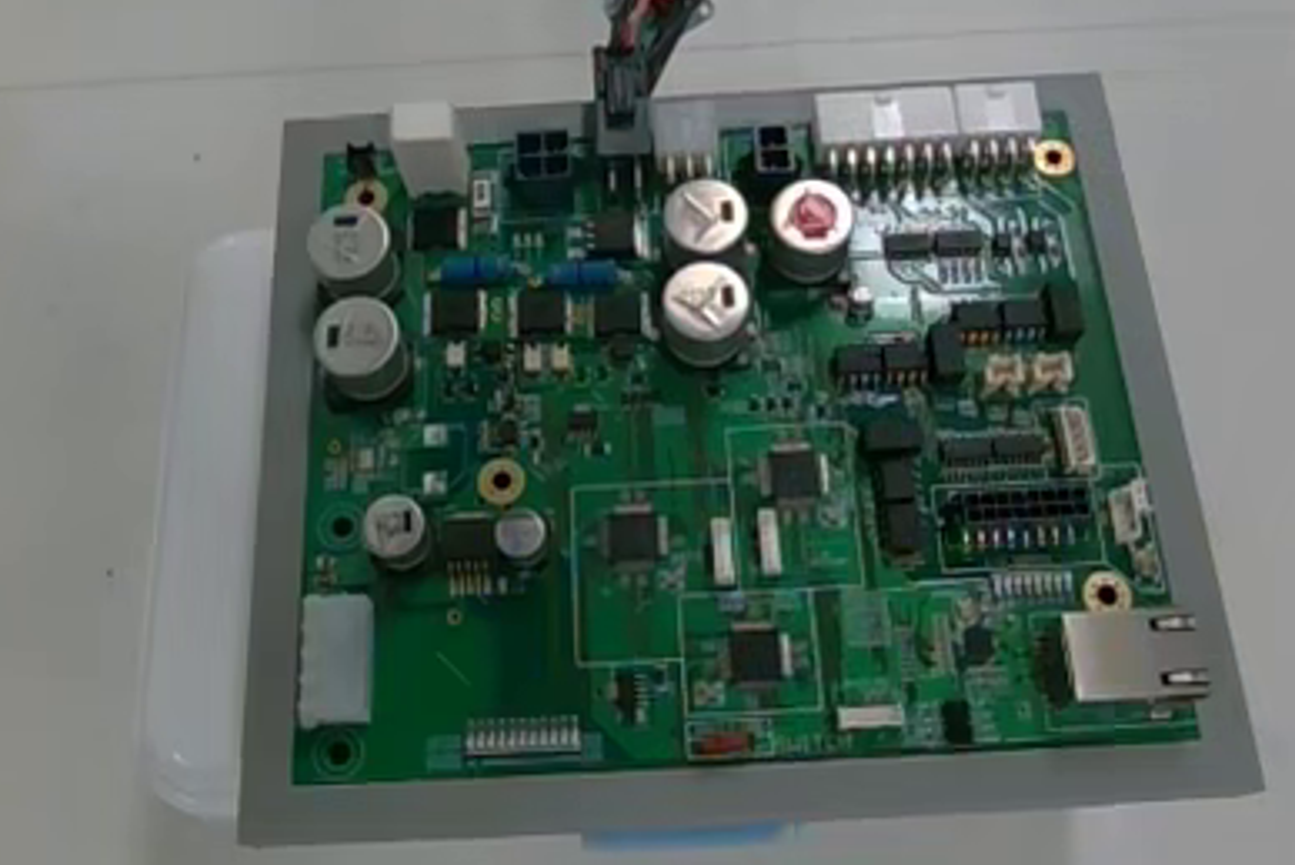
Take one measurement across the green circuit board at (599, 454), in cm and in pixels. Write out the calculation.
Real span ≈ 17.0 cm
Endpoints: (309, 469), (1132, 427)
Span in pixels = √((1132 - 309)² + (469 - 427)²) = 824 px
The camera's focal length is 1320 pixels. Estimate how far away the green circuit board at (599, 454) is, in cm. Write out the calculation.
Depth = focal length × real span / span in pixels = 1320 × 17.0 / 824 = 27.2 cm
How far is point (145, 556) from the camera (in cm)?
41.0
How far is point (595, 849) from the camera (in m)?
0.372
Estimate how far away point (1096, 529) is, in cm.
26.1
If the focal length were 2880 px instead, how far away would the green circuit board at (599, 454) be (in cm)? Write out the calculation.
Depth = focal length × real span / span in pixels = 2880 × 17.0 / 824 = 59.4 cm
